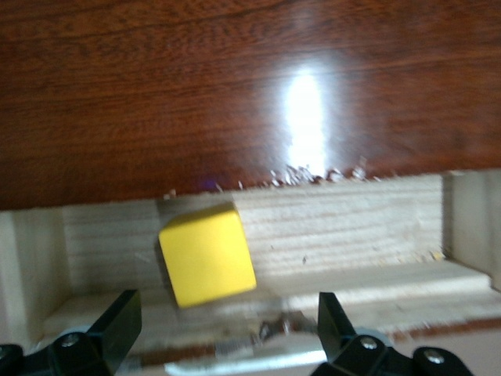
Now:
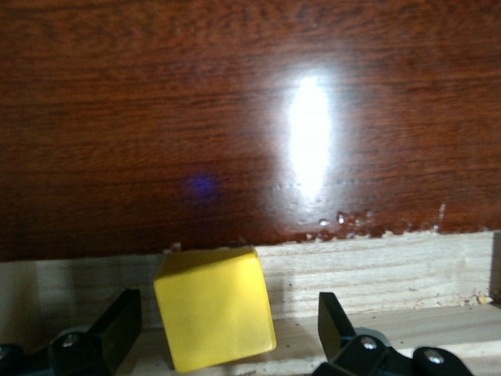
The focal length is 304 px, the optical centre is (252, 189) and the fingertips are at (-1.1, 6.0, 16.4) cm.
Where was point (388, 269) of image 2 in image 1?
[354, 233]
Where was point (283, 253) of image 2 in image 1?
[265, 220]
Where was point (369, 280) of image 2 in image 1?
[338, 241]
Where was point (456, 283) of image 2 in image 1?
[413, 242]
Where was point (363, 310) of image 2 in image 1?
[335, 268]
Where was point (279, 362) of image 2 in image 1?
[261, 302]
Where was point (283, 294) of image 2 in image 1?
[266, 255]
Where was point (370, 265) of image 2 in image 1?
[339, 229]
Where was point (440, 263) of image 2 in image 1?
[398, 226]
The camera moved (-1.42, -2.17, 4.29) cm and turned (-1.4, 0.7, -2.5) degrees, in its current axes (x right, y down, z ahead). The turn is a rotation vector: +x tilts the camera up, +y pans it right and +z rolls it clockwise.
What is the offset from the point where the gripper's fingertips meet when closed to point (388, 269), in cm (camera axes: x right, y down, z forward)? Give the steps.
In image 1: (354, 233)
Lens distortion: small
Without the rotation = (354, 233) rotated by (1.4, -0.7, 2.5) degrees = (348, 230)
Parallax in x = 348 − 388 = -40 px
Pixels from centre = 348 − 252 = 96 px
Depth = (focal length × move right − pixels from centre × move ahead) ÷ parallax = (304 × (-1.42) − 96 × 4.29) ÷ (-40) = (-431.68 − 411.84) ÷ (-40) = -843.52 ÷ (-40) = 21.1 cm
Right of the camera = (x − centre x) × depth ÷ focal length = (388 − 252) × 21.1 ÷ 304 = 9.4 cm
Down from the camera = (y − centre y) × depth ÷ focal length = (269 − 189) × 21.1 ÷ 304 = 5.6 cm
From the fingertips = (right, down, depth) − fingertips = (9.4, 5.6, 21.1) − (-1.1, 6.0, 16.4) = (10.5, -0.4, 4.7) cm
If I closed now, would that point be between the fingertips? no
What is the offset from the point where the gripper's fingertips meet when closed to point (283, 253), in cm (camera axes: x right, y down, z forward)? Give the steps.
In image 1: (265, 220)
Lens distortion: small
Without the rotation = (265, 220) rotated by (1.4, -0.7, 2.5) degrees = (260, 213)
Parallax in y = 213 − 253 = -40 px
Pixels from centre = 213 − 189 = 24 px
Depth = (focal length × move down − pixels from centre × move ahead) ÷ parallax = (304 × (-2.17) − 24 × 4.29) ÷ (-40) = (-659.68 − 102.96) ÷ (-40) = -762.64 ÷ (-40) = 19.1 cm
Right of the camera = (x − centre x) × depth ÷ focal length = (283 − 252) × 19.1 ÷ 304 = 1.9 cm
Down from the camera = (y − centre y) × depth ÷ focal length = (253 − 189) × 19.1 ÷ 304 = 4.0 cm
From the fingertips = (right, down, depth) − fingertips = (1.9, 4.0, 19.1) − (-1.1, 6.0, 16.4) = (3.0, -2.0, 2.7) cm
If I closed now, would that point be between the fingertips? no
